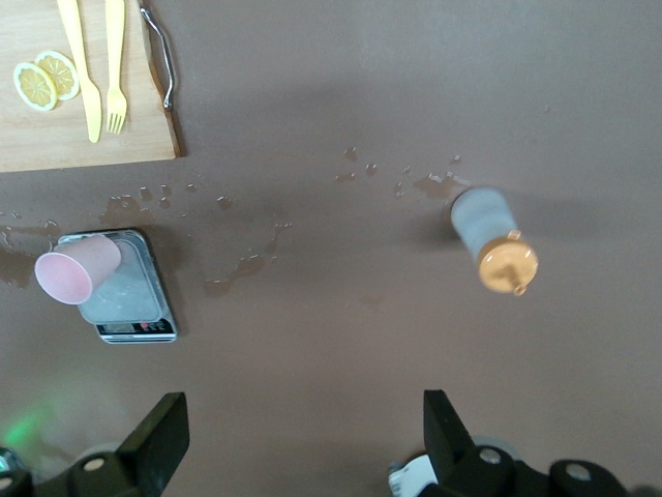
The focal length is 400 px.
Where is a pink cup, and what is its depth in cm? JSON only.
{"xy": [74, 269], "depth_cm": 50.6}
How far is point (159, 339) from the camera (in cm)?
66.7
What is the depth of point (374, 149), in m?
0.51
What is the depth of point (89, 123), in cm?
52.4
